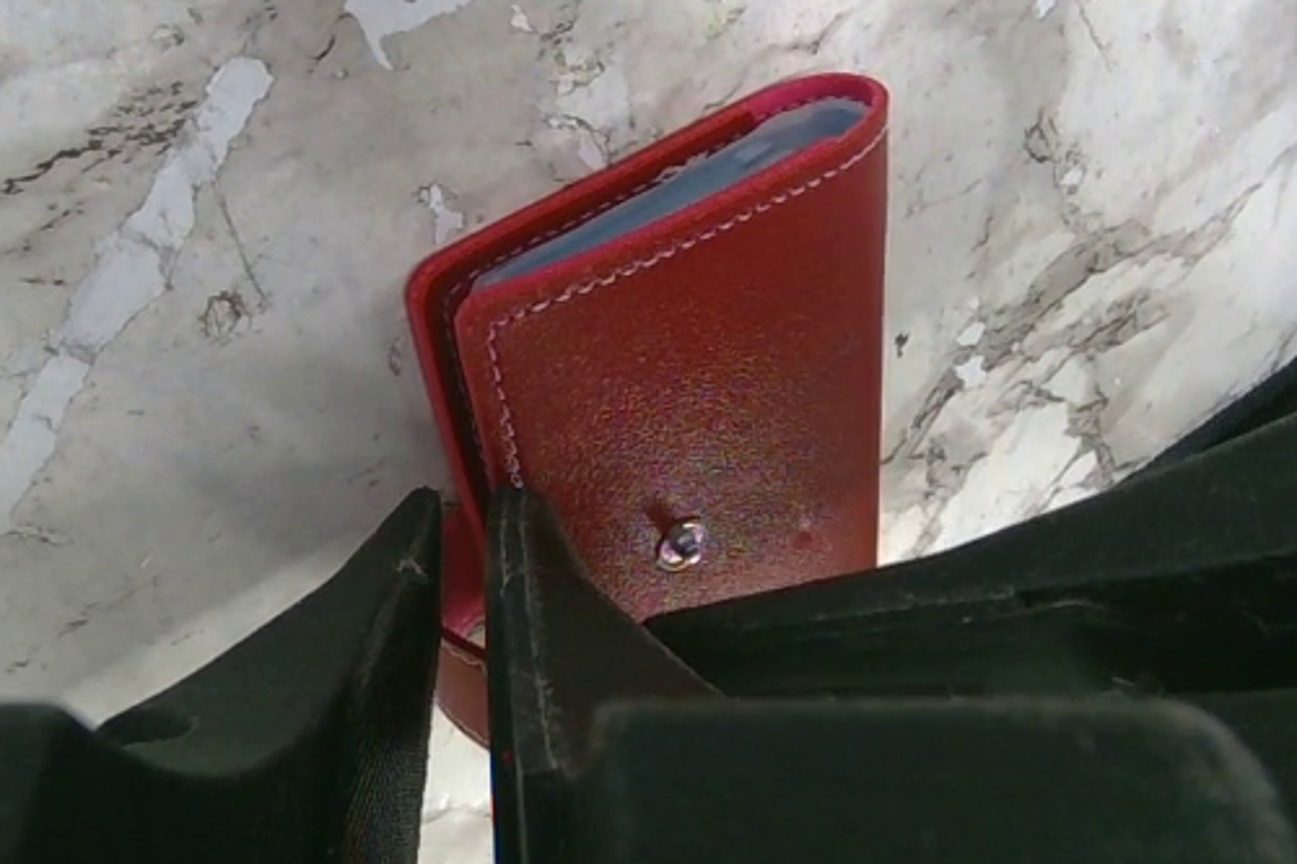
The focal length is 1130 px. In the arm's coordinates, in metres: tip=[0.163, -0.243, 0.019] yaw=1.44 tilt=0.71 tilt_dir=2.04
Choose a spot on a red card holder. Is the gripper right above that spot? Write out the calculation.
Red card holder: at (652, 372)
Where the gripper would land: (422, 473)
Error right in the picture ≈ 0.024 m
Error up in the picture ≈ 0.017 m
Picture right, in the arm's axes = (cos(yaw), sin(yaw)) = (cos(1.44), sin(1.44)) = (0.130, 0.991)
Picture up, in the arm's axes = (-sin(yaw), cos(yaw)) = (-0.991, 0.130)
Move = error right · picture right + error up · picture up = 0.024 · (0.130, 0.991) + 0.017 · (-0.991, 0.130) = (-0.014, 0.026) m
New position = tip + move = (0.163, -0.243) + (-0.014, 0.026) = (0.149, -0.217) m
Length of the move = √((-0.014)² + 0.026²) = 0.030 m
Lined up (within 0.02 m)? 0.030 ≥ 0.02, so no
